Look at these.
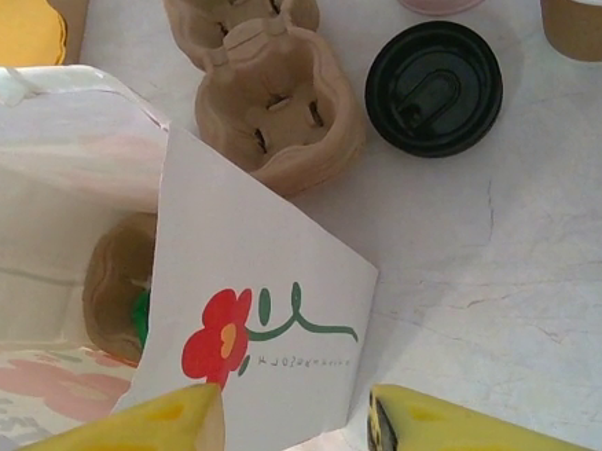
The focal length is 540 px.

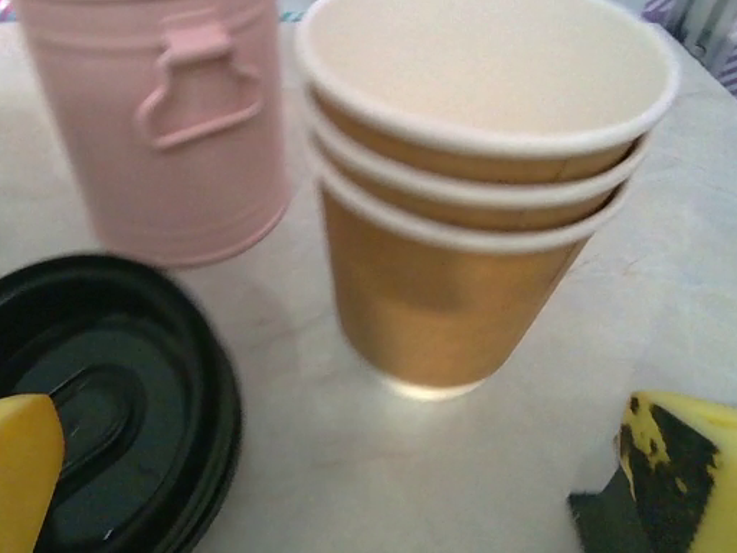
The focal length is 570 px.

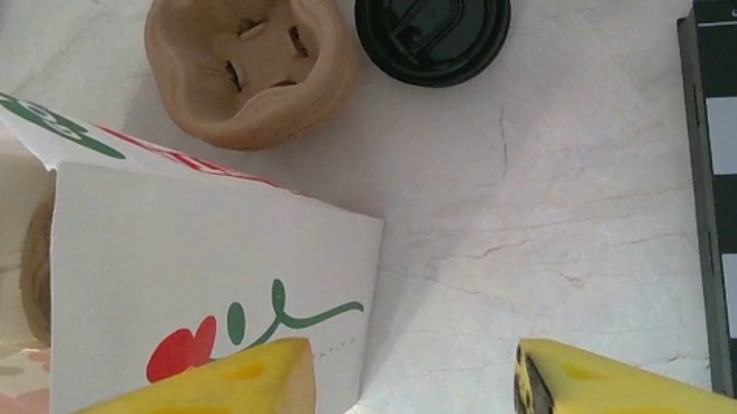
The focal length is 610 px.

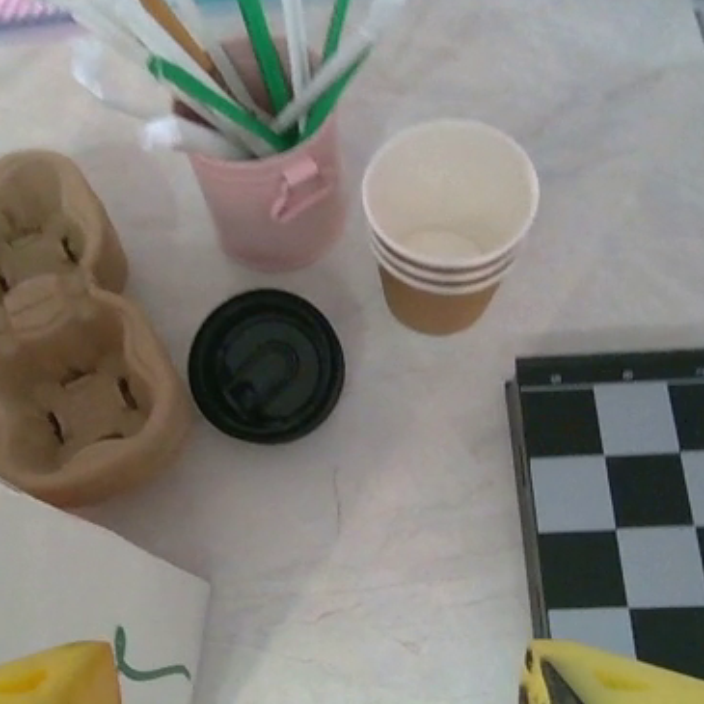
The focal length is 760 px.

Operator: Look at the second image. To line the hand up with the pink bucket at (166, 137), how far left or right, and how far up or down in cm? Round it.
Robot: 6 cm to the left and 1 cm up.
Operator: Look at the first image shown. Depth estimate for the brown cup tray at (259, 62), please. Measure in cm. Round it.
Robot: Around 38 cm.
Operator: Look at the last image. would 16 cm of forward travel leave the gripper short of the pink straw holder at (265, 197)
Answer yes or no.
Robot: Yes.
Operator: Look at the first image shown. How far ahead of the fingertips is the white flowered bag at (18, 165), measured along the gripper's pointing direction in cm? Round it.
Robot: Around 23 cm.
